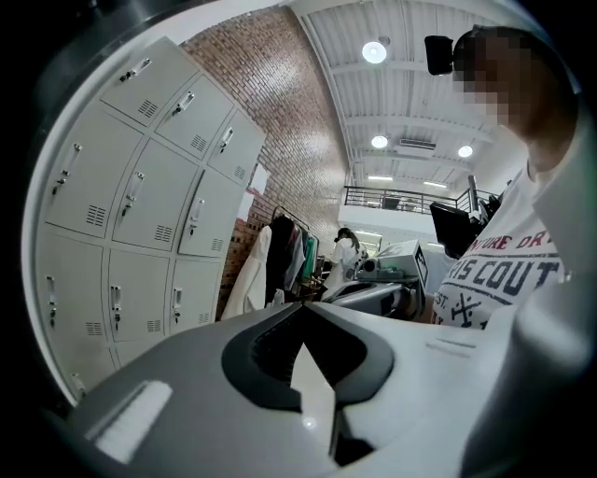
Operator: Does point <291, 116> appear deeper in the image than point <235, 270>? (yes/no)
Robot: yes
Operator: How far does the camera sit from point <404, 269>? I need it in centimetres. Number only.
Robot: 16
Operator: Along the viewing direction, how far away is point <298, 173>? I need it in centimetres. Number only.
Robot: 218
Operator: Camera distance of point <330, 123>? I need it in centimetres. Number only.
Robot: 317
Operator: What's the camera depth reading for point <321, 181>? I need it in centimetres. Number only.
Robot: 316
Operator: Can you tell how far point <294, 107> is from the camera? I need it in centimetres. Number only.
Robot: 172
